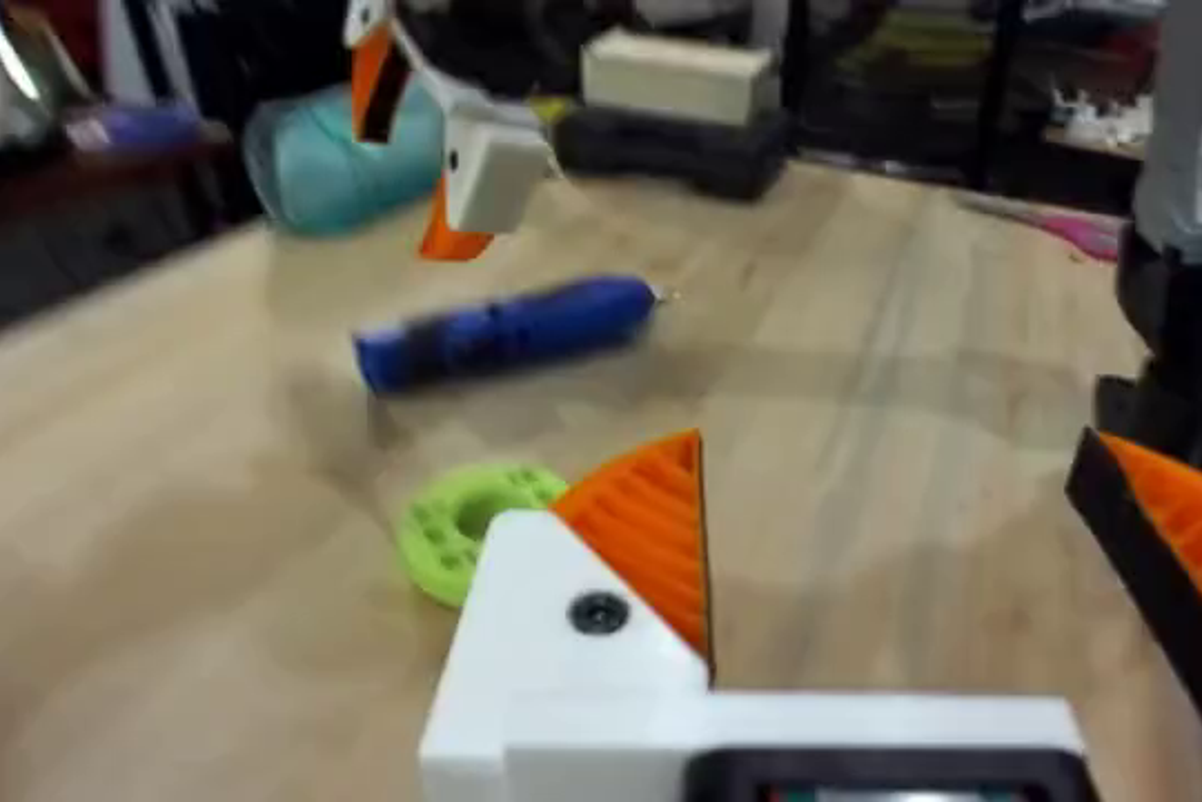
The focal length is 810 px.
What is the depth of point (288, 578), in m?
0.389
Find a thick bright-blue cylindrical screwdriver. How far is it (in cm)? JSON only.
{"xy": [553, 324], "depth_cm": 54.3}
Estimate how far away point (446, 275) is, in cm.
66.4
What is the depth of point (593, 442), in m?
0.490
